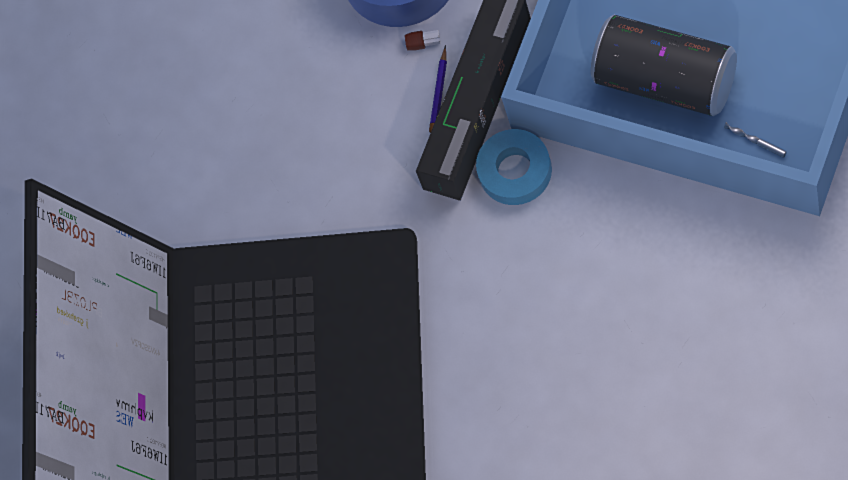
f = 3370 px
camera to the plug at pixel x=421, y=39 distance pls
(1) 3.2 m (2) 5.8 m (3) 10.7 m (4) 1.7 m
1

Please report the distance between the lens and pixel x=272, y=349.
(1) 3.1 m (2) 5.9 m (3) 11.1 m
1

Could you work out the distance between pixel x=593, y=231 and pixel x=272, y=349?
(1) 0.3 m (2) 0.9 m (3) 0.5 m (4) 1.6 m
1

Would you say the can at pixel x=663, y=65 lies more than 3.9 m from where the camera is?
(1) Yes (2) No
2

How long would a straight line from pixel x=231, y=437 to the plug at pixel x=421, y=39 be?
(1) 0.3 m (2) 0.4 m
2

